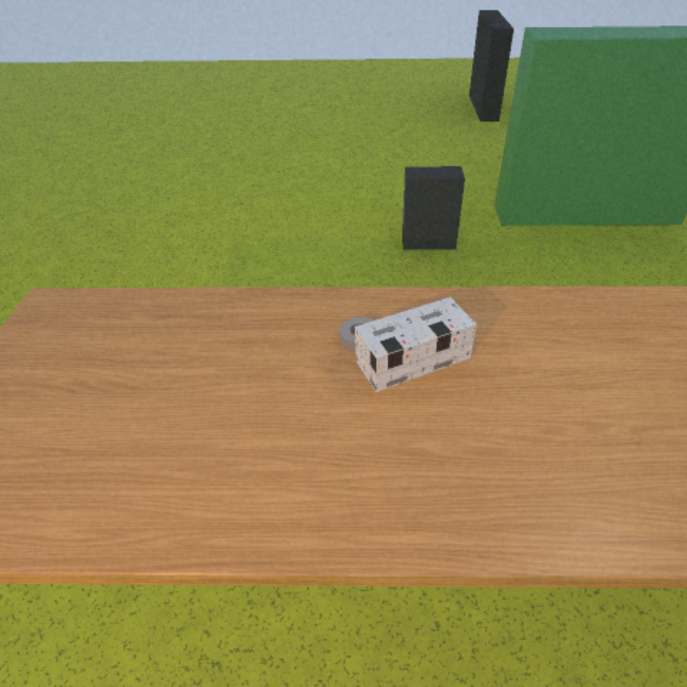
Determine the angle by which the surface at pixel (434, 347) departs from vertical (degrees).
1
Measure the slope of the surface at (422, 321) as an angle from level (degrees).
0
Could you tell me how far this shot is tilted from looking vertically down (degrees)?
47
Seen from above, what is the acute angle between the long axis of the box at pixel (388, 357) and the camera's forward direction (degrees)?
69
